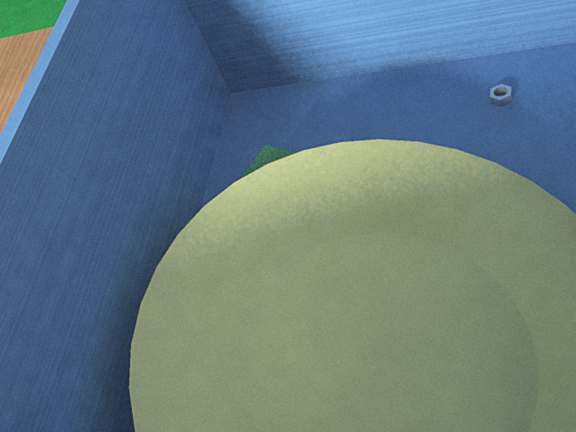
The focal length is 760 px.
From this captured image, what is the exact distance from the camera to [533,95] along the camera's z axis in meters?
0.486

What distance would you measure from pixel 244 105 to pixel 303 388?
0.869 feet

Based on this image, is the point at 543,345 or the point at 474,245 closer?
the point at 543,345

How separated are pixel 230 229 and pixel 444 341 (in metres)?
0.125

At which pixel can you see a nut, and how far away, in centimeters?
(501, 91), 49.3 centimeters

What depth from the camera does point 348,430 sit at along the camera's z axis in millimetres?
356

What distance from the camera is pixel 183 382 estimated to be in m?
0.363

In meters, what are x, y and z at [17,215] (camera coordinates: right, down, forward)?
(-0.121, 0.000, 0.340)

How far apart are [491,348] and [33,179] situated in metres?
0.234

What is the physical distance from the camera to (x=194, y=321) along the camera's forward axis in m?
0.381

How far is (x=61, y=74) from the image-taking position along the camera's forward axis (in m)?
0.380

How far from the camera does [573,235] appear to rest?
0.394 m

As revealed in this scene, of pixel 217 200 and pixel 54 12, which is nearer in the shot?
pixel 217 200

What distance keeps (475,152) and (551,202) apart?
8.0cm

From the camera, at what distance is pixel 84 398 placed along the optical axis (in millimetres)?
376

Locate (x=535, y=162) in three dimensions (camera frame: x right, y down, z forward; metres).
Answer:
(0.146, -0.032, 0.453)

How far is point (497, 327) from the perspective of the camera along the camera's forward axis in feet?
1.252

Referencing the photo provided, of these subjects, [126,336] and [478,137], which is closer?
[126,336]
